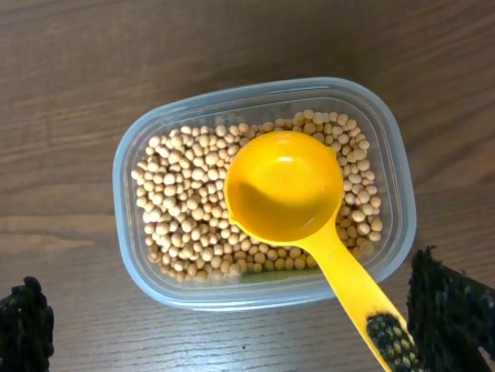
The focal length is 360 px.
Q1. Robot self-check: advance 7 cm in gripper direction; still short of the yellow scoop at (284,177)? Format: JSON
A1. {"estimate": true}

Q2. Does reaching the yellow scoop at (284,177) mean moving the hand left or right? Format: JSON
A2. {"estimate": "right"}

